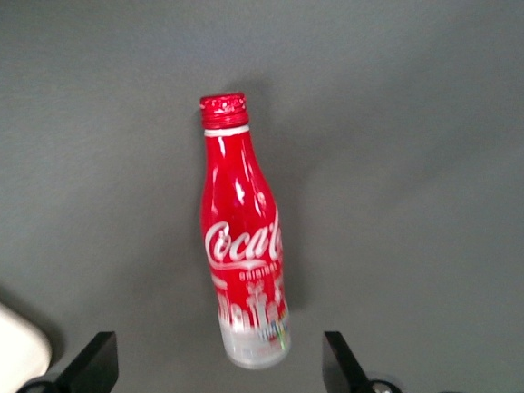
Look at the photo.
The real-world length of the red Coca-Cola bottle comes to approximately 17.5 cm.
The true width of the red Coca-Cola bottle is 4.6 cm.
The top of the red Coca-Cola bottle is 6.0 cm above the work surface.
